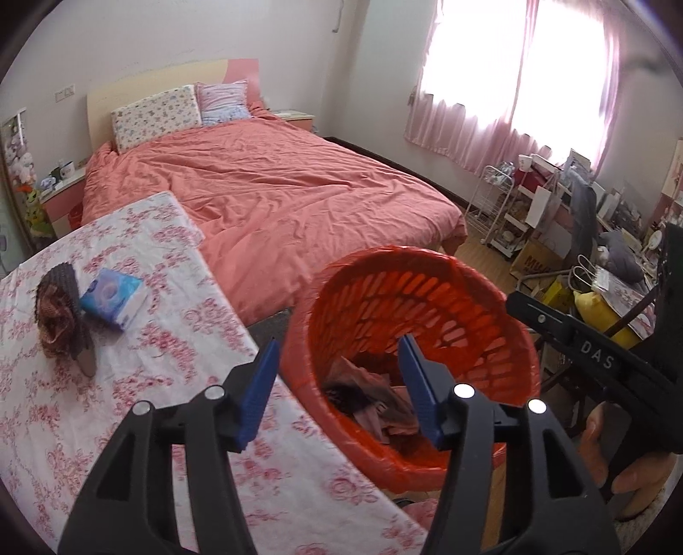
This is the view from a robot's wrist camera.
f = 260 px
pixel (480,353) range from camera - 31.5 cm
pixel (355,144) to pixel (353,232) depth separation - 198.4 cm
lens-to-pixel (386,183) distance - 107.2 cm
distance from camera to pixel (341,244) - 70.1 cm
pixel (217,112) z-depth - 153.6 cm
